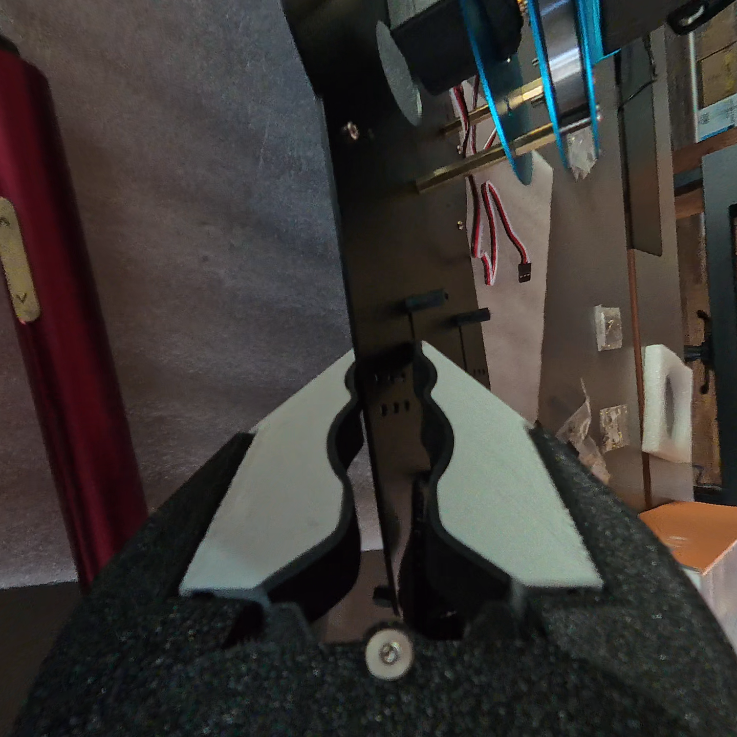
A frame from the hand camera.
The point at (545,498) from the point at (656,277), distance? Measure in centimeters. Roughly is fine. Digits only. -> 53
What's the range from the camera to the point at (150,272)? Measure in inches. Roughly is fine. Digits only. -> 6
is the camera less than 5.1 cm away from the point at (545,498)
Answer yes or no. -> no
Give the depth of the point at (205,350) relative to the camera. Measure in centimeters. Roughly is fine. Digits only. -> 16
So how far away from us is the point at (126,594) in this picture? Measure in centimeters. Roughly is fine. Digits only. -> 6
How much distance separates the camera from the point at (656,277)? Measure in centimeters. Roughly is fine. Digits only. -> 48
